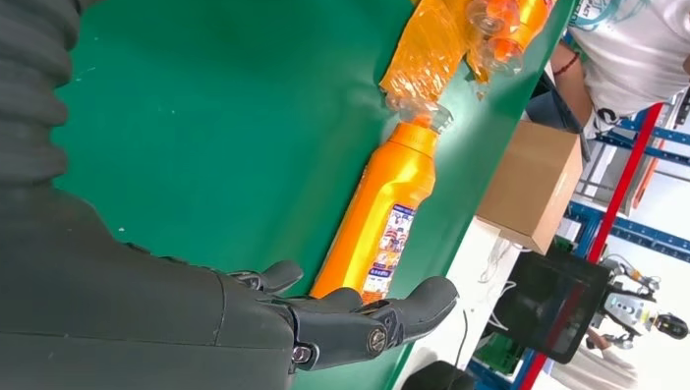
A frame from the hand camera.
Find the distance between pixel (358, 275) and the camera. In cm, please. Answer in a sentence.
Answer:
It's roughly 42.3cm from the lens.
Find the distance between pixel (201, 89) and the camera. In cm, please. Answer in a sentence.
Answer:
It's roughly 29.3cm from the lens.
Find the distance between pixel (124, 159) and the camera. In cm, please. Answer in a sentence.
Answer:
It's roughly 27.1cm from the lens.
